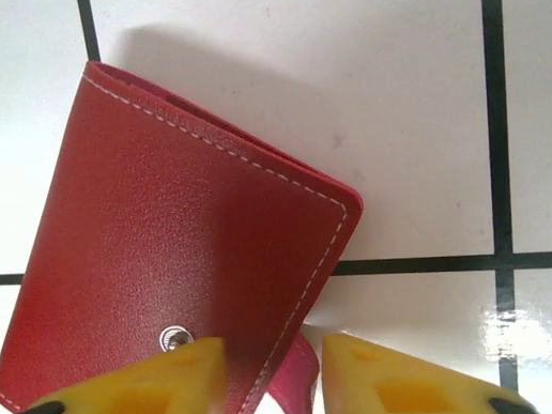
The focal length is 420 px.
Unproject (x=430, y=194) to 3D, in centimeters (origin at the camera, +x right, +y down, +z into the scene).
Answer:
(3.6, -0.3, 10.0)

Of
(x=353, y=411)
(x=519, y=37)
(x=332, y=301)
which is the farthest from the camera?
(x=332, y=301)

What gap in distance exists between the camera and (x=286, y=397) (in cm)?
10.4

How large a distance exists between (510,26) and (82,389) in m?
0.108

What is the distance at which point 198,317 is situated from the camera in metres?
0.098

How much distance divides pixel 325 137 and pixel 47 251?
0.250 ft

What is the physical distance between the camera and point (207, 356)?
80 millimetres

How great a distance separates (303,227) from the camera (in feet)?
0.292

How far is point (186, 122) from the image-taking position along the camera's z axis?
3.50 inches

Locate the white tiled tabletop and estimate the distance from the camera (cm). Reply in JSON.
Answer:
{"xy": [295, 28], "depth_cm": 10.1}

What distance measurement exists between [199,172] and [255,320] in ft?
0.117

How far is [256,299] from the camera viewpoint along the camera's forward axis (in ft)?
0.311

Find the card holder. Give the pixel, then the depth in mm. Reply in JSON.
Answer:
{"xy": [179, 253], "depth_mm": 96}

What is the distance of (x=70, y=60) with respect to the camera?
0.117m

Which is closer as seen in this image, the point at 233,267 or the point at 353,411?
the point at 353,411

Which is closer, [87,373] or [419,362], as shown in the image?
[419,362]

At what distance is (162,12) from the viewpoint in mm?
108

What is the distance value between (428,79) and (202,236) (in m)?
0.062

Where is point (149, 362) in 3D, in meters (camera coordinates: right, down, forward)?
(-0.024, 0.029, 0.078)
